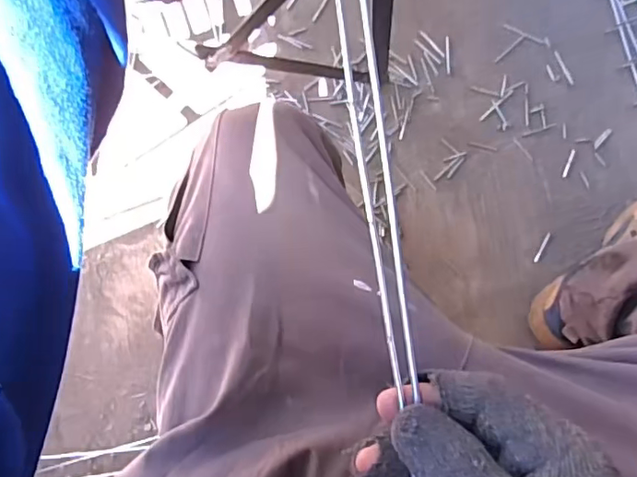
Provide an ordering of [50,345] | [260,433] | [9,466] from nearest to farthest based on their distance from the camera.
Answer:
[9,466] < [50,345] < [260,433]

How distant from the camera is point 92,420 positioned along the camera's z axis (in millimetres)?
811

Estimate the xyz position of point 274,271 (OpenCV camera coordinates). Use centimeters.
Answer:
(-3.4, 2.5, 41.9)

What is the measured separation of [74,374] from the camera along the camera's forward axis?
2.681 feet

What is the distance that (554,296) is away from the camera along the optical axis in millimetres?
744

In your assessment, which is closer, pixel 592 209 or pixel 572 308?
pixel 572 308

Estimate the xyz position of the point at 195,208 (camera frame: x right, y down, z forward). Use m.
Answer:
(-0.099, -0.023, 0.447)

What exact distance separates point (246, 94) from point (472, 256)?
1.344 feet

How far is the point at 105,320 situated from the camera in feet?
2.73

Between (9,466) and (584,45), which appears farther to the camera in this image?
(584,45)

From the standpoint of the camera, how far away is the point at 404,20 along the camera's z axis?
0.85 meters

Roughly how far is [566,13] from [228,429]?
0.76 metres

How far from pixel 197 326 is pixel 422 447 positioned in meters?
0.23

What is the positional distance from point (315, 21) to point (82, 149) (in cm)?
72.0

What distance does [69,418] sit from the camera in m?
0.81

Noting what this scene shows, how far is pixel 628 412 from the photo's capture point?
1.157 ft

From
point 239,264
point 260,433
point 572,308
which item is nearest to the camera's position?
point 260,433

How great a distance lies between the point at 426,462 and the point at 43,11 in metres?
0.23

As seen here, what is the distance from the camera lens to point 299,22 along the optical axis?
0.86 m

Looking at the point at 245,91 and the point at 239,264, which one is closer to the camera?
the point at 239,264

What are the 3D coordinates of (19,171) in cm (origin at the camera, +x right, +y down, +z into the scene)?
(-9.8, -2.2, 18.0)

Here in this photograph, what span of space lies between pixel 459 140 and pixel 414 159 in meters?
0.07

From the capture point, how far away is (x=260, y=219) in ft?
1.42
